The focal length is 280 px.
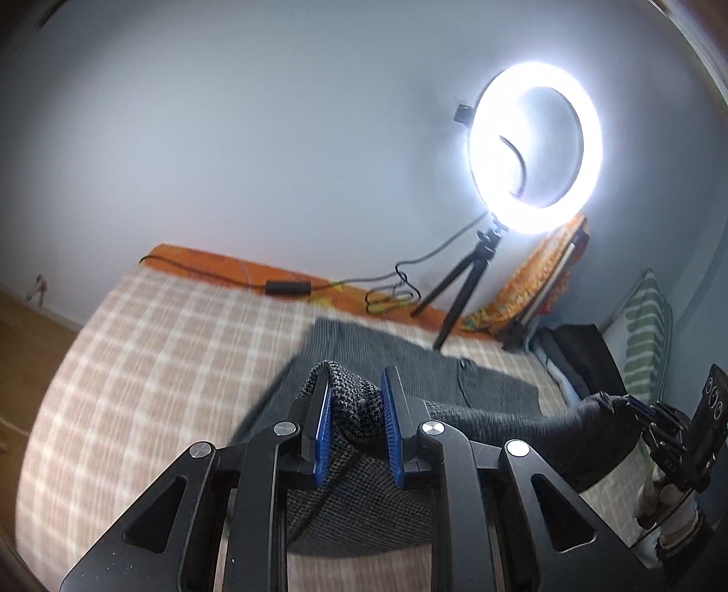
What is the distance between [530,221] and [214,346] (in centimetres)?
41.8

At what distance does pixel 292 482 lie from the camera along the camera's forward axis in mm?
63

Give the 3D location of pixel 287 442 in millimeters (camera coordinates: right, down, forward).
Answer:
(-21, 40, 72)

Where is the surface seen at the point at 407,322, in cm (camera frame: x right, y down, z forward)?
(7.5, 3.4, 43.7)

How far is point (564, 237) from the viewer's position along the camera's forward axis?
1.236ft

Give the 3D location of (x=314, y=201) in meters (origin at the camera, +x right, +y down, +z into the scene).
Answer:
(-0.061, -0.134, 0.359)

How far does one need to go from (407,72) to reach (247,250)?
332mm

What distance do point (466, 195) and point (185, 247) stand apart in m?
0.425

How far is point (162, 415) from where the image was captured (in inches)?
7.40

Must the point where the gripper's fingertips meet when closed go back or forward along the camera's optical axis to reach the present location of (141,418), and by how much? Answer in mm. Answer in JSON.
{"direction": "forward", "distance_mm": 44}

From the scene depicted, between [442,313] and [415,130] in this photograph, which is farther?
[442,313]

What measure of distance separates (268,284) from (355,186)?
0.178 metres

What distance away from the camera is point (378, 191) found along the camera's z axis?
35.7 centimetres

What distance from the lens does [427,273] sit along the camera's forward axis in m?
0.436

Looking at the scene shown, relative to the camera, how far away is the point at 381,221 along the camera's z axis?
0.384 m

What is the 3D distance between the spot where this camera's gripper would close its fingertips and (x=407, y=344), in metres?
0.234

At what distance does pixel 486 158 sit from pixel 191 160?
1.215 ft

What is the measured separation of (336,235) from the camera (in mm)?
393

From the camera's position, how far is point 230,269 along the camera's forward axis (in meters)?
0.382

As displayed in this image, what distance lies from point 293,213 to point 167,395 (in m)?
0.277

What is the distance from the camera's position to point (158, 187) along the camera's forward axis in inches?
12.04

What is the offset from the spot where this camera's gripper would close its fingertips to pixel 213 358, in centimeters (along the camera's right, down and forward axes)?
(-15.2, 2.4, 13.0)

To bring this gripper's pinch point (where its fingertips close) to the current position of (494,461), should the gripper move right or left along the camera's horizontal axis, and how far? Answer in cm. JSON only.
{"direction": "right", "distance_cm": 3.8}

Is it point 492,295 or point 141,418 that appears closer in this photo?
point 141,418

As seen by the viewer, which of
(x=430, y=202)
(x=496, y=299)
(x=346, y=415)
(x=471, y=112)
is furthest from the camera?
(x=496, y=299)

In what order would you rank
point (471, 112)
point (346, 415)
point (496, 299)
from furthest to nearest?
point (496, 299)
point (471, 112)
point (346, 415)

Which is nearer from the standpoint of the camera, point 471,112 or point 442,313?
point 471,112
